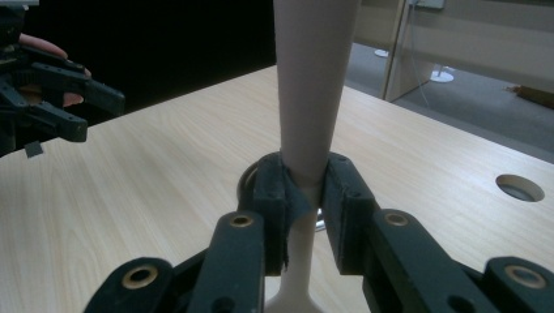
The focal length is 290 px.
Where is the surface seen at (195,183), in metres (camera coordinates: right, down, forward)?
(-0.107, 0.036, 0.374)

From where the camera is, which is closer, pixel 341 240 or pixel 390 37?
pixel 341 240

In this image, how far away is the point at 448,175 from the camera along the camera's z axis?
1.216ft

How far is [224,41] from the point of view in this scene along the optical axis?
73.2 cm

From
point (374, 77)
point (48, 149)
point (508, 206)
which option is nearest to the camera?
point (508, 206)

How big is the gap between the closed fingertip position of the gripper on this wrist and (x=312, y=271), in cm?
19.3

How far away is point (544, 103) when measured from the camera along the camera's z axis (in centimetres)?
174.6

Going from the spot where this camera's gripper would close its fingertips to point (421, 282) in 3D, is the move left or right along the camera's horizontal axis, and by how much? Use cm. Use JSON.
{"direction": "right", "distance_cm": 1.7}

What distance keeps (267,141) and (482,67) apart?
1432mm

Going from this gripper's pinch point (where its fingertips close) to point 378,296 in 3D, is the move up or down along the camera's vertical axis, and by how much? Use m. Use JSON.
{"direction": "down", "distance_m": 0.028}

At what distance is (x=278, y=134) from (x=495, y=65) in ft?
4.589

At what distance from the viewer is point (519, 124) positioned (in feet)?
5.213

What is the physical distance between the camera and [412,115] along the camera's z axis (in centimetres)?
49.2

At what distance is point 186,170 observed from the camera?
0.394m

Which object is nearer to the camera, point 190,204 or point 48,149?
point 190,204

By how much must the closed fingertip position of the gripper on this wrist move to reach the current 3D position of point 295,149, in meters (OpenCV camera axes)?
(-0.003, -0.009, -0.030)

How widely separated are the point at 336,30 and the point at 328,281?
25.4cm

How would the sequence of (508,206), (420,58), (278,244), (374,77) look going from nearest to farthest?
(278,244) < (508,206) < (420,58) < (374,77)

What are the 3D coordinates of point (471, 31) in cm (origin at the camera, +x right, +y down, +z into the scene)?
(92.7, -59.4, 134.2)

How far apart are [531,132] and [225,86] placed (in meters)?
1.746

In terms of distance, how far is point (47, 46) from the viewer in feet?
0.975

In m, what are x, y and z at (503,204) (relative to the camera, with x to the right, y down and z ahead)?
(0.266, 0.056, 0.330)

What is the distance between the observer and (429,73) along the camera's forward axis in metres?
1.990

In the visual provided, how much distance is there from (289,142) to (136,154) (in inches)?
15.93

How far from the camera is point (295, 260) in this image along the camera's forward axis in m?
0.112

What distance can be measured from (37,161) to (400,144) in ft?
1.788

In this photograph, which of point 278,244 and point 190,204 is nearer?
point 278,244
